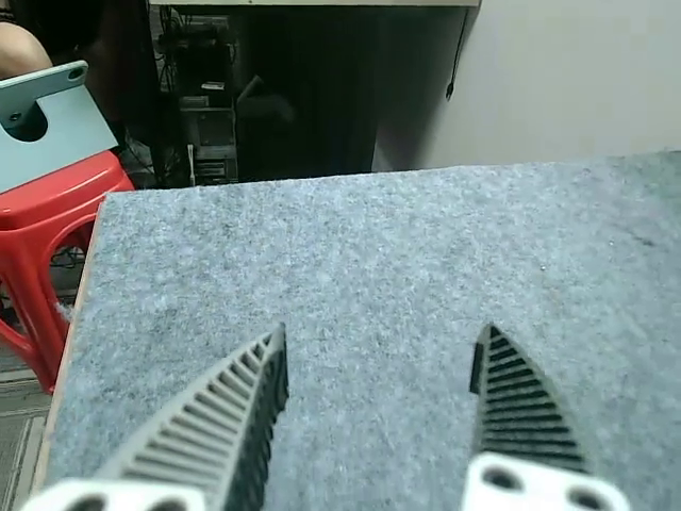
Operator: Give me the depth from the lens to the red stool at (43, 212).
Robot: 817 millimetres
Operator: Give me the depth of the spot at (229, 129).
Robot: 1602 millimetres
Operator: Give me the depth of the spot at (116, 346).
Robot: 253 millimetres
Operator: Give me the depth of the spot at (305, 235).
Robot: 330 millimetres
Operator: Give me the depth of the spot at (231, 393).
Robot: 98 millimetres
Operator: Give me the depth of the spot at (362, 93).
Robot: 1051 millimetres
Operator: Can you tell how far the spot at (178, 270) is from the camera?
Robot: 298 millimetres
